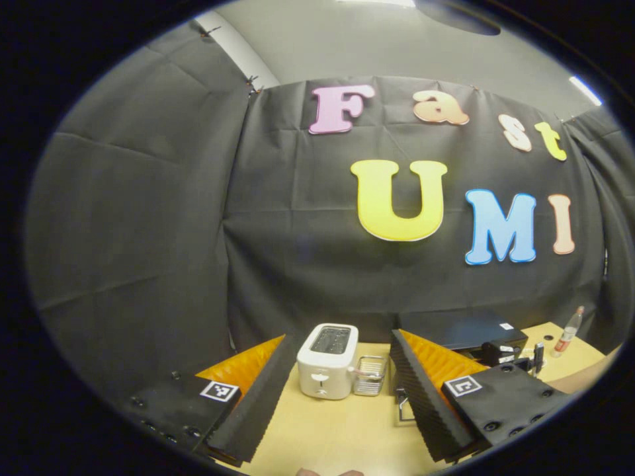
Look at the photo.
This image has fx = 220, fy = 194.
I'd like to know which is nearer the camera: the spot at pixel (345, 367) or the spot at pixel (417, 96).
spot at pixel (345, 367)
The spot at pixel (365, 144) vs the spot at pixel (217, 347): is the first one nearer the camera?
No.
How far is the spot at pixel (448, 102) from where the picture was taken, in cm? Number only.
63.0
Determine whether the spot at pixel (356, 218) is positioned at a distance of less than 36 cm from the camera.
No.
i need the depth for the spot at pixel (422, 283)
Use cm. Number only.
67.8
